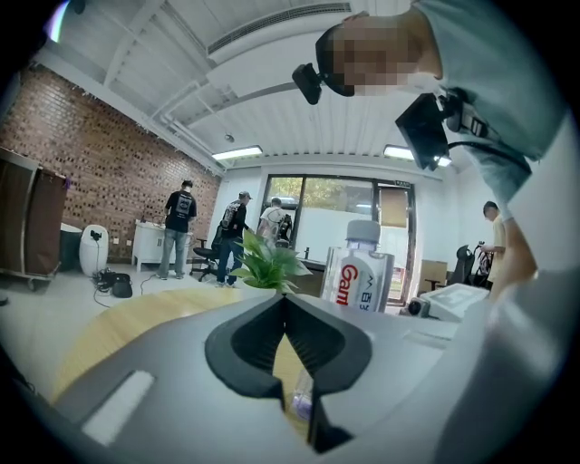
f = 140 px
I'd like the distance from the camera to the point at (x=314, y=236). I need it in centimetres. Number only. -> 293.4
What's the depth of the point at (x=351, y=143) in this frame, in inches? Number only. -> 86.2
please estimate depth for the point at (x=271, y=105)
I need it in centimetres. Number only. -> 168.2
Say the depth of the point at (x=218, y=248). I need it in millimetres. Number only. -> 2458
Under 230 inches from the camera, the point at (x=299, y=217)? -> Yep.
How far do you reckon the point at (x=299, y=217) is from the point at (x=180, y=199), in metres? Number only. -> 2.311
